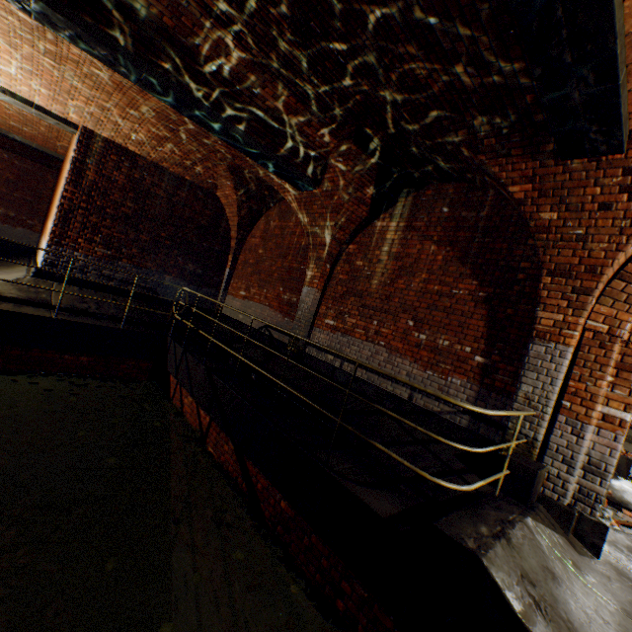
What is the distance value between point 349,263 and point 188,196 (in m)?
5.96

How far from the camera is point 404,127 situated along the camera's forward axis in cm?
477

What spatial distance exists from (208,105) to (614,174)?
5.66 meters

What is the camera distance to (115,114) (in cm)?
732

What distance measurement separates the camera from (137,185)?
895cm

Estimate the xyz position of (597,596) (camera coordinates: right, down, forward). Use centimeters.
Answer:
(260, 259, 292)

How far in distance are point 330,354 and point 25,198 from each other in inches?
666

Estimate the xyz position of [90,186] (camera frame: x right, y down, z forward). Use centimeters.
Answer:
(-591, -340, 827)

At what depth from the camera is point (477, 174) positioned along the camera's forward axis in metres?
5.00

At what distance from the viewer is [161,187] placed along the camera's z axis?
934 centimetres

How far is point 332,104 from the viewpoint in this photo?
186 inches

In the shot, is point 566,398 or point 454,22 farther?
point 566,398

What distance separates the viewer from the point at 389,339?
6.15 metres

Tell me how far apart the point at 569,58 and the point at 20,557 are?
1126cm

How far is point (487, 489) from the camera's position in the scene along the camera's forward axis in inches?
156

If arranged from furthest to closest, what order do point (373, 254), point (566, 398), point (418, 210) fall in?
point (373, 254), point (418, 210), point (566, 398)

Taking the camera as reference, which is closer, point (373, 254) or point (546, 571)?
point (546, 571)

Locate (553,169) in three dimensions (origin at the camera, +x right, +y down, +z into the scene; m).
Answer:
(2.90, -1.79, 3.86)

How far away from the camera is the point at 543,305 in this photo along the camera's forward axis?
14.0 ft

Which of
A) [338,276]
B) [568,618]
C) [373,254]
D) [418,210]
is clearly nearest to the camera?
[568,618]

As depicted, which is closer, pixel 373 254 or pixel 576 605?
pixel 576 605

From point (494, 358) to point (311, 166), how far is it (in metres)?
4.90

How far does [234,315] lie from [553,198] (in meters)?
8.82
